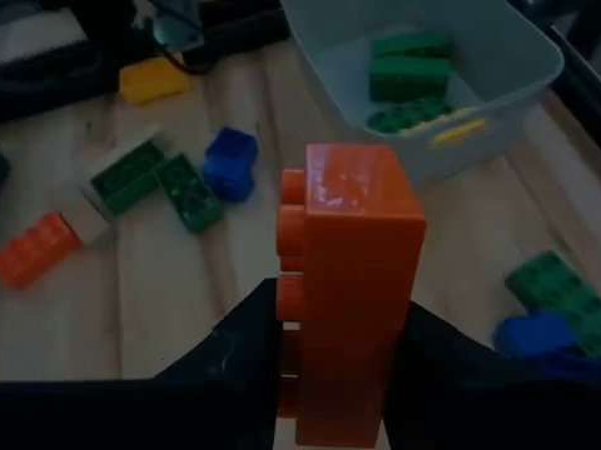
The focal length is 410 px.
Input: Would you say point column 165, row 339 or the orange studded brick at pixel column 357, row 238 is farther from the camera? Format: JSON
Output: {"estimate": "point column 165, row 339"}
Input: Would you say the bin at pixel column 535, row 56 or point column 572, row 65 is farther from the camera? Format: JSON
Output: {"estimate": "point column 572, row 65"}
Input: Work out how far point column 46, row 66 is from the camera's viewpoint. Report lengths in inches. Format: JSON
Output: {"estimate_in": 17}
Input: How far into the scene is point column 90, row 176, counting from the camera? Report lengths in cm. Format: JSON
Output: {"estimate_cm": 34}
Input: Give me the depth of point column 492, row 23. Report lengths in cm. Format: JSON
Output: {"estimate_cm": 31}
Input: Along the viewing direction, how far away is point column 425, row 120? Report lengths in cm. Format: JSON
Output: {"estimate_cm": 32}
